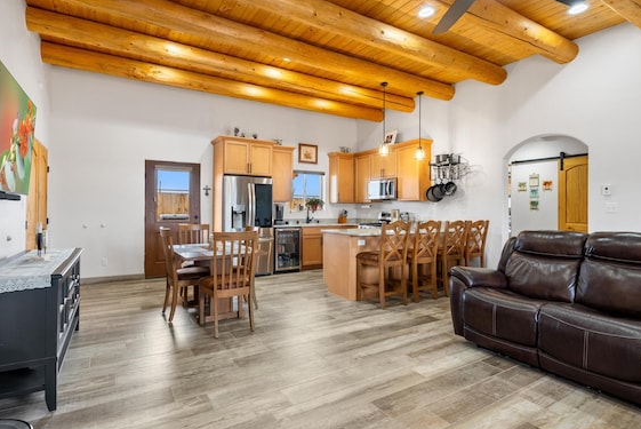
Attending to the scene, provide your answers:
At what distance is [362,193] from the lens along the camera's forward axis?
772cm

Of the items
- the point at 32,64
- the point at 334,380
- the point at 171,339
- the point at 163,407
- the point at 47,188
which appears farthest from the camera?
the point at 47,188

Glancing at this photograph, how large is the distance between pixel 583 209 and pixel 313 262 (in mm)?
4678

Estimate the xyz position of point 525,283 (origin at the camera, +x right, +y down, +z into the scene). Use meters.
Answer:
(1.90, 0.64, 3.25)

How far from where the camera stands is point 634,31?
408 cm

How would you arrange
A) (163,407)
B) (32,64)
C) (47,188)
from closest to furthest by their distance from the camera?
(163,407) → (32,64) → (47,188)

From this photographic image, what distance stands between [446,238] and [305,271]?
284 cm

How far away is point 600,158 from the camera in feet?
14.4

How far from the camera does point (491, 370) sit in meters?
2.74

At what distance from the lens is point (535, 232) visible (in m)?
3.42

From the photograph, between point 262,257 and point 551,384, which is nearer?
point 551,384

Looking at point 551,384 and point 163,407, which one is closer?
point 163,407

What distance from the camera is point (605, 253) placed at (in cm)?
290

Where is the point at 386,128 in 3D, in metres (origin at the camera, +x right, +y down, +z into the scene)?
(1.46, -1.91, 7.57)

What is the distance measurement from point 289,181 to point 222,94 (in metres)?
2.07

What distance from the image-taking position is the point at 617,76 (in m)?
4.22

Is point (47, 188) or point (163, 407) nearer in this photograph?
point (163, 407)

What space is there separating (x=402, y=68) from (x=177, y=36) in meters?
3.43

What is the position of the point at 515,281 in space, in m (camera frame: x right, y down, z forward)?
(1.86, 0.64, 3.32)

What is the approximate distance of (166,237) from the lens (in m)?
3.68

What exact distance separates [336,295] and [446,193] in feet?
9.25

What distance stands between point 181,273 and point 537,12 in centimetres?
502

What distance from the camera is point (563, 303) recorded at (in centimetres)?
292
